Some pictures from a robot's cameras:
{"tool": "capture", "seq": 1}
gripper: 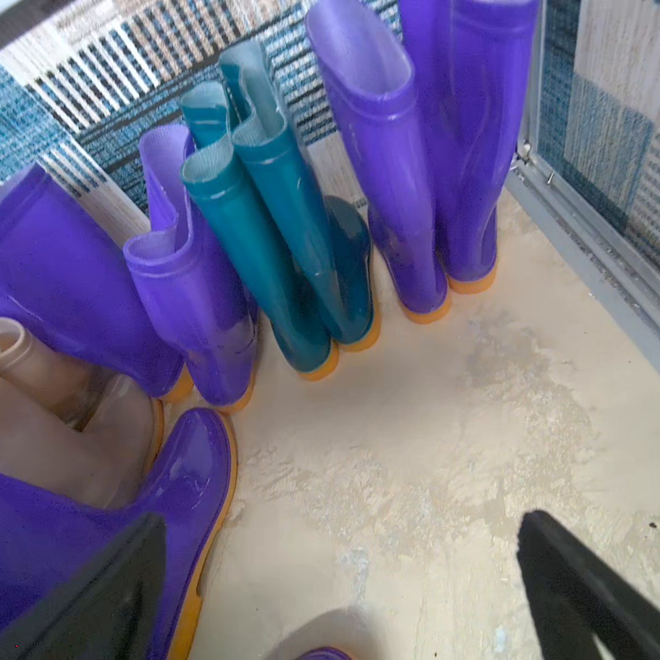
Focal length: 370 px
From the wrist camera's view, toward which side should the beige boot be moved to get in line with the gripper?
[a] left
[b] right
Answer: [b]
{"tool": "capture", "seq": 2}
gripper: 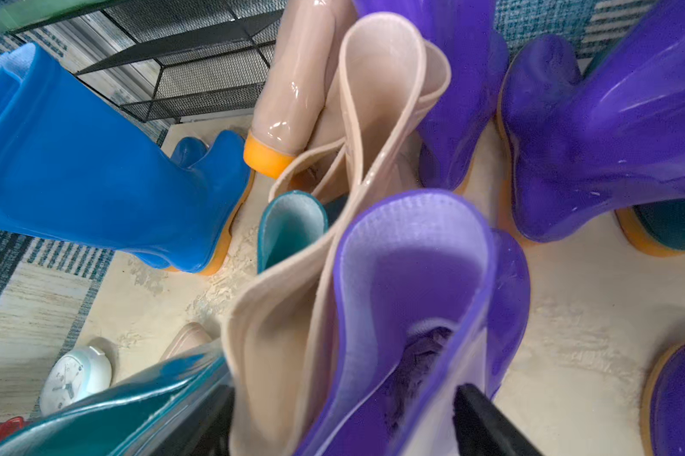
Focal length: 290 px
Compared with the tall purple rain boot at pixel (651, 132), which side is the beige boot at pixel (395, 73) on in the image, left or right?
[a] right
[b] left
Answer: [b]
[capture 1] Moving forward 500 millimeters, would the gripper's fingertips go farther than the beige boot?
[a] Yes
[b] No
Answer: [a]
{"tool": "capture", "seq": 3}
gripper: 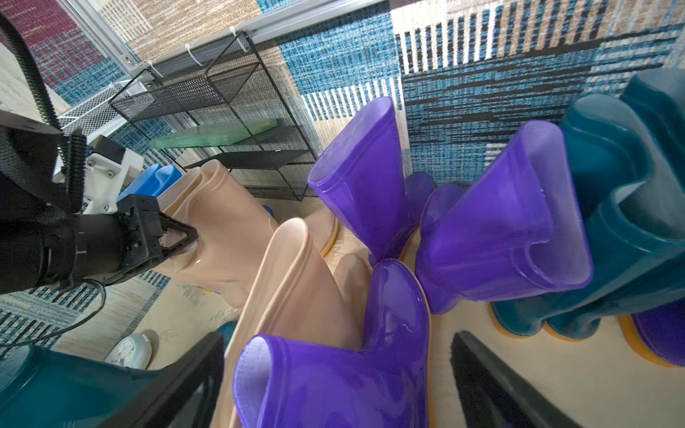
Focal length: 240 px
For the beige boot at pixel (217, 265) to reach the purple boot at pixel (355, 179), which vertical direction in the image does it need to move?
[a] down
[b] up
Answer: [b]
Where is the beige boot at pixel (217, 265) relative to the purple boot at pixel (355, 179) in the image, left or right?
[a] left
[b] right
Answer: [a]
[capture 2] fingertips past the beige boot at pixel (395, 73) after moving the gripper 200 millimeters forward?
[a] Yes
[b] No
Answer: [a]
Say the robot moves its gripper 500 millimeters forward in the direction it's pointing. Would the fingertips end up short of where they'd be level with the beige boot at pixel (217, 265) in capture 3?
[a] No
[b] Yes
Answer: [a]
